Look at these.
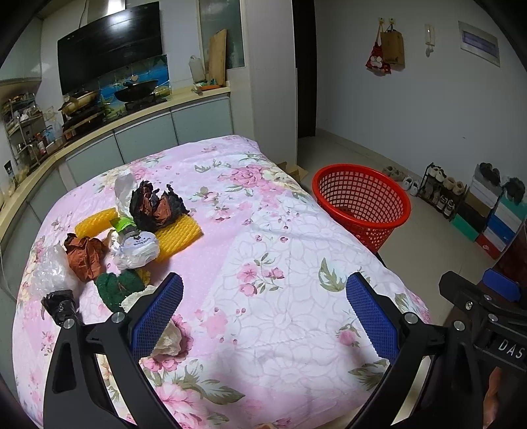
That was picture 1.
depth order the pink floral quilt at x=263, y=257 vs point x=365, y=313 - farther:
pink floral quilt at x=263, y=257
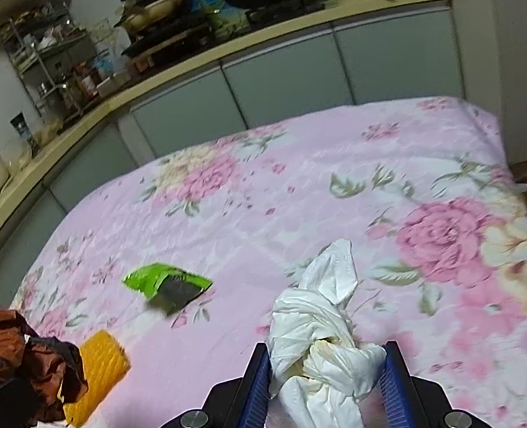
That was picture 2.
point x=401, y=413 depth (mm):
75
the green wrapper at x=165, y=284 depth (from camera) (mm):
269
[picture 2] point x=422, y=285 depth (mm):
197
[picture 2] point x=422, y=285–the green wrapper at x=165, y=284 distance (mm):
187
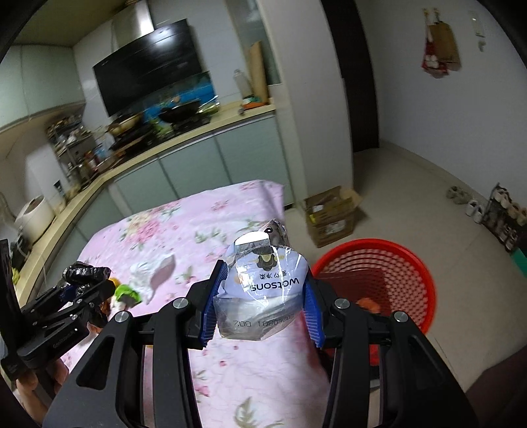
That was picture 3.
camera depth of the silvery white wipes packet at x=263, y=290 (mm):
92
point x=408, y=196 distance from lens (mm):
1259
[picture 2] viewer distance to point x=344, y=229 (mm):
269
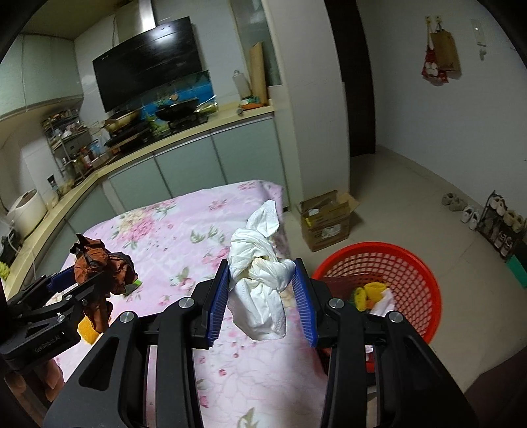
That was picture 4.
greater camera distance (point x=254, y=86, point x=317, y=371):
point x=254, y=86
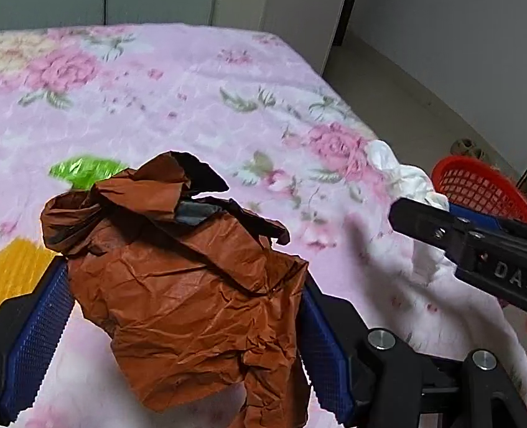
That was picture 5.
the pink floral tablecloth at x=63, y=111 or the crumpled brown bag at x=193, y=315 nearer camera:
crumpled brown bag
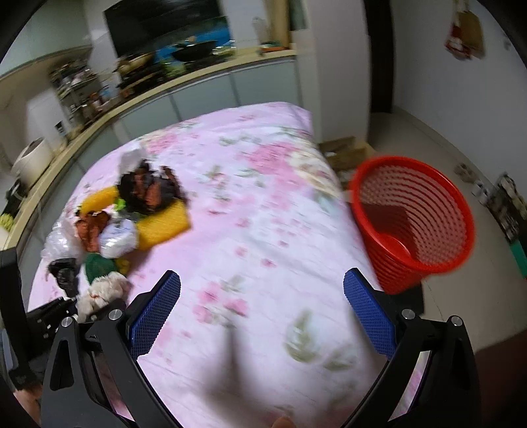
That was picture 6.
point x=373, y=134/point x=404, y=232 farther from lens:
point x=373, y=134
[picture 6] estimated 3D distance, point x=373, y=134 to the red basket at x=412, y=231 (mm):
1540
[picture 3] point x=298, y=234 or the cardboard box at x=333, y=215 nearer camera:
cardboard box at x=333, y=215
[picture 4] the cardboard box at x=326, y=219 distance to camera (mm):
1043
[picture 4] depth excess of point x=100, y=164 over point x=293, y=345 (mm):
928
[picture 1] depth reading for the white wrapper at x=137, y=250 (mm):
191
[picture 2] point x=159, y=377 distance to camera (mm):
230
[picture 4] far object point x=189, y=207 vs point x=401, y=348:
point x=189, y=207
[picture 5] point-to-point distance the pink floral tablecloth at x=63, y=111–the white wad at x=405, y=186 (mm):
285
